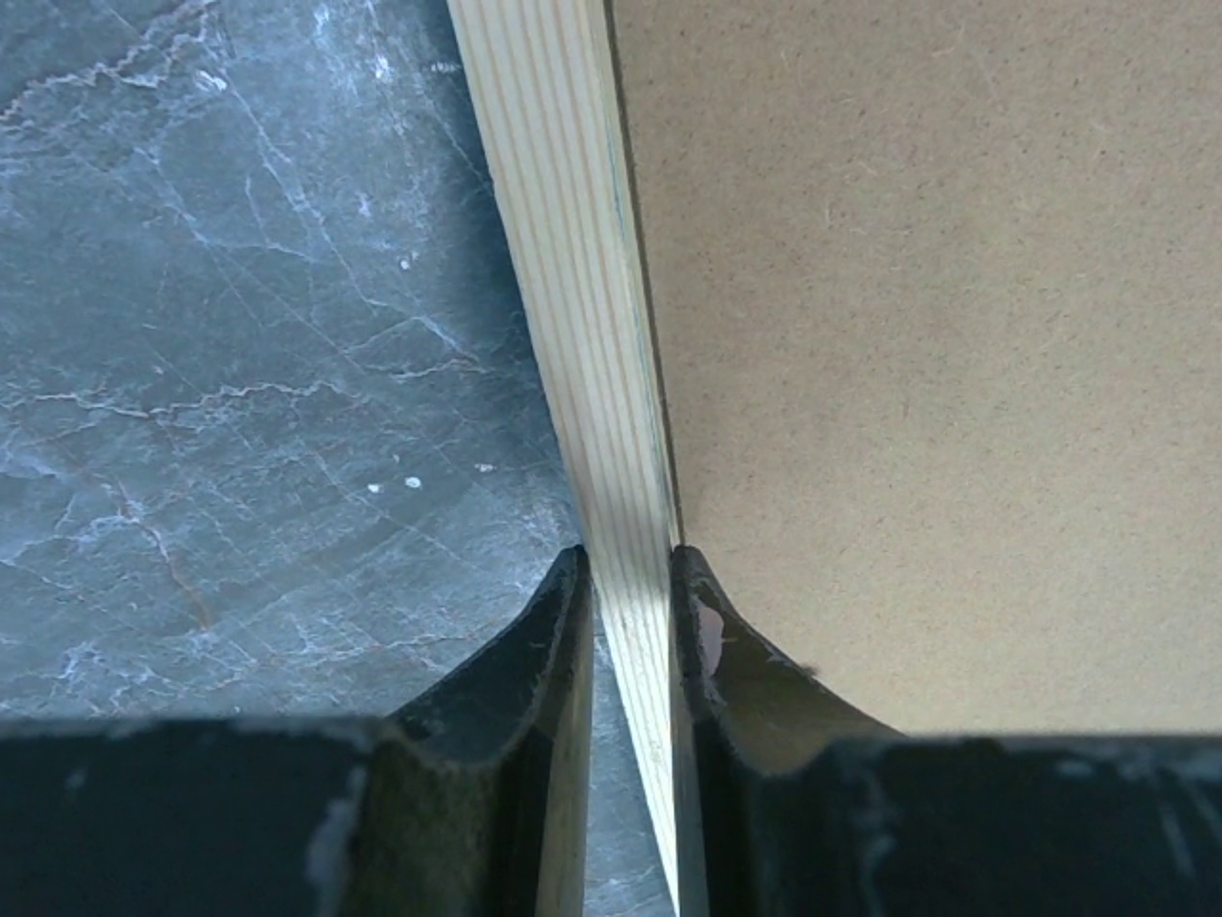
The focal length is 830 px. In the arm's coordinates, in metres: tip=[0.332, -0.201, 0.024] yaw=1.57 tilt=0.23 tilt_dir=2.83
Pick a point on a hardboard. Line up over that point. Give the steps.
Hardboard: at (1041, 344)
Going straight down, the gripper lands at: (629, 551)
Gap right in the image ~ 0.073 m
Gap up in the image ~ 0.034 m
Image right, in the arm's axes = (cos(yaw), sin(yaw)) = (cos(1.57), sin(1.57)) = (0.001, 1.000)
Image up, in the arm's axes = (-sin(yaw), cos(yaw)) = (-1.000, 0.001)
Move = gap right * image right + gap up * image up = 0.073 * (0.001, 1.000) + 0.034 * (-1.000, 0.001) = (-0.034, 0.073) m
Goal = tip + move = (0.332, -0.201) + (-0.034, 0.073) = (0.298, -0.128) m
Length of the move = sqrt((-0.034)**2 + 0.073**2) = 0.081 m
Lined up already (within 0.02 m)? 0.081 >= 0.02, so no
